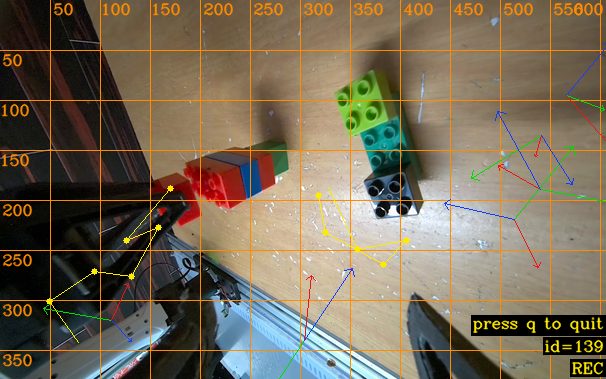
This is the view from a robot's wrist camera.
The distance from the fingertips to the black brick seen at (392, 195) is 0.094 meters.
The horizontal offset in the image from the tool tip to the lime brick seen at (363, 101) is 0.037 meters right.
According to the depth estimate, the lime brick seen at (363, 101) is 0.141 meters from the camera.
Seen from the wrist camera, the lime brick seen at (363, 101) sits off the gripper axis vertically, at 0.073 meters up.
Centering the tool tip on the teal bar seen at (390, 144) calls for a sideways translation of 0.061 meters right.
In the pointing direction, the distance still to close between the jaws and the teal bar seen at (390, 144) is 0.093 meters.
